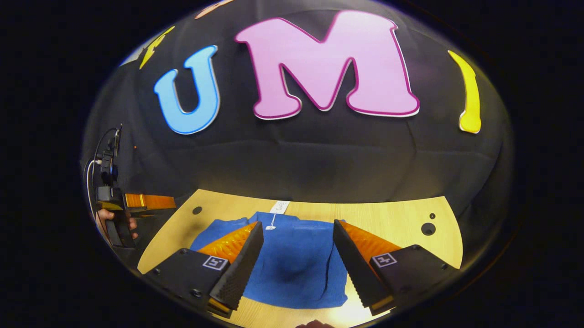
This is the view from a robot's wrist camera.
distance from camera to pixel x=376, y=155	31.0 cm
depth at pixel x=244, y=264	7.6 cm
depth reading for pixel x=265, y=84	26.4 cm
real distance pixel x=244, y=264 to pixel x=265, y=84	33.8 cm
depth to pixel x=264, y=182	48.9 cm
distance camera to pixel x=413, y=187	33.6 cm
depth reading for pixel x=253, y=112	31.9 cm
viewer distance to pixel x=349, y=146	31.7 cm
